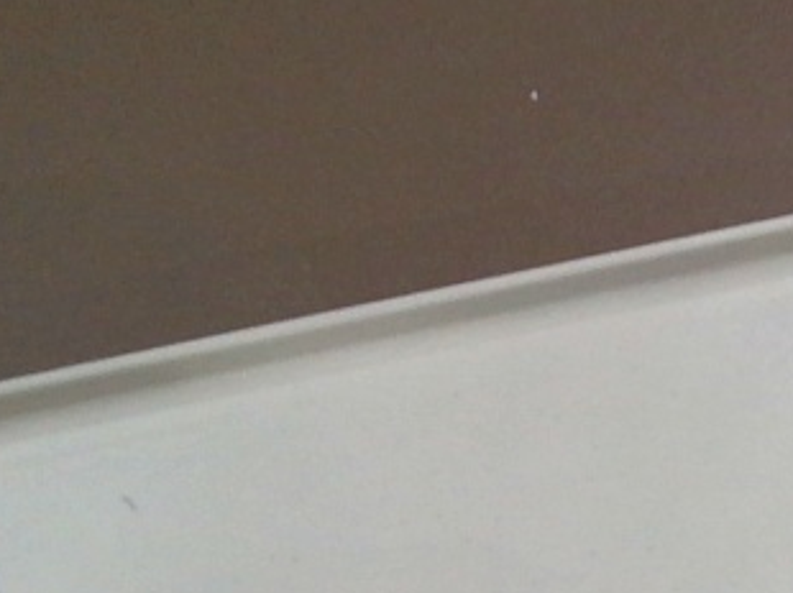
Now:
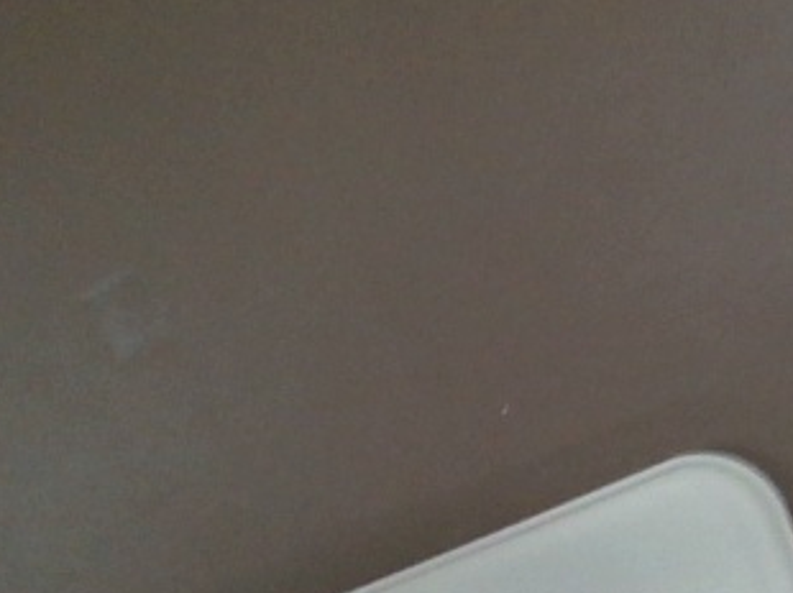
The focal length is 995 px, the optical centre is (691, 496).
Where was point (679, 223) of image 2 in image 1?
out of view
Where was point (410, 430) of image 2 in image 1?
[356, 94]
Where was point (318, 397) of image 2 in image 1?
[204, 7]
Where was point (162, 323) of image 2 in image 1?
out of view
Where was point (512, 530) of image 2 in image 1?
[503, 302]
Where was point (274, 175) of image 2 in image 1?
out of view
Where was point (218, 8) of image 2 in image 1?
out of view
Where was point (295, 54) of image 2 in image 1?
out of view
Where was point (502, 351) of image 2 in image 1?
out of view
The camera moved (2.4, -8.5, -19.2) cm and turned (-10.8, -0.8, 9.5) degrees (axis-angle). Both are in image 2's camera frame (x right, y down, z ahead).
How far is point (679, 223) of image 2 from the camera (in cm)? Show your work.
In image 1: out of view, so can't triangulate
Depth by eye ≈ 37.6 cm
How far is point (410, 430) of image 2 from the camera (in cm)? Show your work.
In image 1: (356, 94)
Lens distortion: small
Corrected for the turn = (356, 94) rotated by (10.8, 0.8, -9.5) degrees = (256, -73)
Parallax in y = -73 - 430 = -503 px
Pixels from centre = -73 - 496 = -569 px
Depth = (focal length × move down - pixels from centre × move ahead) / parallax = (995 × (-8.5) - (-569) × (-19.2)) / (-503) = (-8457.5 - 10924.8) / (-503) = -19382.3 / (-503) = 38.5 cm
